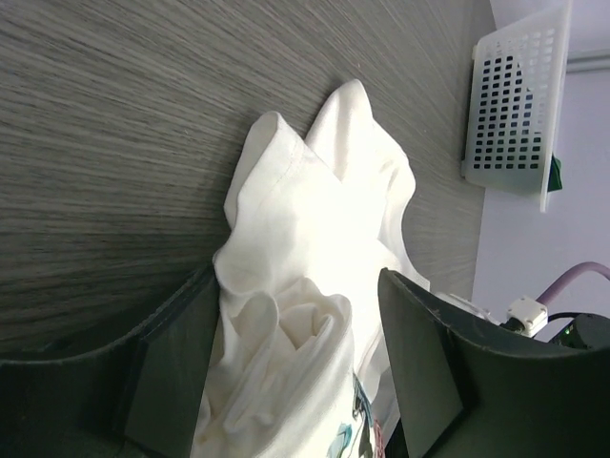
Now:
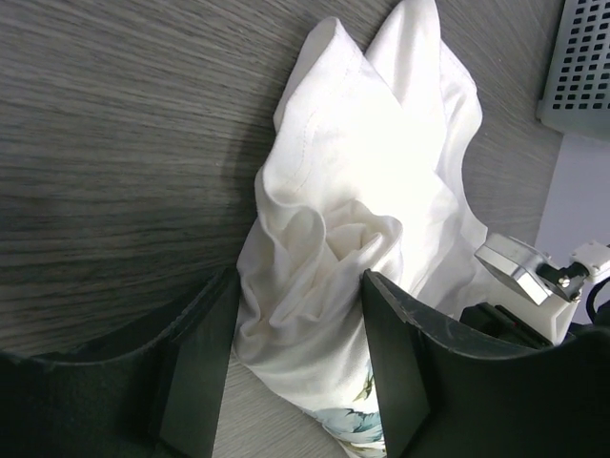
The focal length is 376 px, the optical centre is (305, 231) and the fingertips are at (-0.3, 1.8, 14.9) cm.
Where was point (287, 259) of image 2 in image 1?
[241, 347]
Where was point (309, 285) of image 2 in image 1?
[263, 375]
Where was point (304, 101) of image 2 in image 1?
[254, 191]
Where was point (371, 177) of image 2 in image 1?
[318, 255]
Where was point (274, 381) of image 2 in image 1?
out of view
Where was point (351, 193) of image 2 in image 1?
[300, 270]
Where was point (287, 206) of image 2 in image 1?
[241, 294]
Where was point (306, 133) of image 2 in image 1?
[257, 220]
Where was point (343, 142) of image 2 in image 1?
[291, 224]
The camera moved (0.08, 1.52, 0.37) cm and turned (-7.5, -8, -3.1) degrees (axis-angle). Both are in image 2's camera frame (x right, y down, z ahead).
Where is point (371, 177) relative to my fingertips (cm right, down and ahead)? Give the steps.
Match in image 1: (318, 255)
Lens distortion: small
Without the rotation = (318, 255) rotated by (7.5, 8, 3.1) degrees = (371, 208)
Parallax in y = 208 - 177 = 31 px
Pixels from centre = 208 - 231 = -23 px
Depth = (focal length * move down - pixels from centre * move ahead) / parallax = (376 * 1.52 - (-23) * 0.37) / 31 = (571.52 - (-8.51)) / 31 = 580.03 / 31 = 18.7 cm
Right of the camera = (x - centre x) * depth / focal length = (371 - 305) * 18.7 / 376 = 3.3 cm
Down from the camera = (y - centre y) * depth / focal length = (177 - 231) * 18.7 / 376 = -2.7 cm
From the fingertips = (right, down, depth) - fingertips = (3.3, -2.7, 18.7) - (-0.3, 1.8, 14.9) = (3.6, -4.5, 3.8) cm
Between the fingers? no
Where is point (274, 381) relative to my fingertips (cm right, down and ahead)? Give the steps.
Match in image 1: out of view, so can't triangulate
Depth by eye: about 13.5 cm
Right of the camera = (x - centre x) * depth / focal length = (274 - 305) * 13.5 / 376 = -1.1 cm
Down from the camera = (y - centre y) * depth / focal length = (381 - 231) * 13.5 / 376 = 5.4 cm
From the fingertips = (right, down, depth) - fingertips = (-1.1, 5.4, 13.5) - (-0.3, 1.8, 14.9) = (-0.8, 3.6, -1.4) cm
Between the fingers? maybe
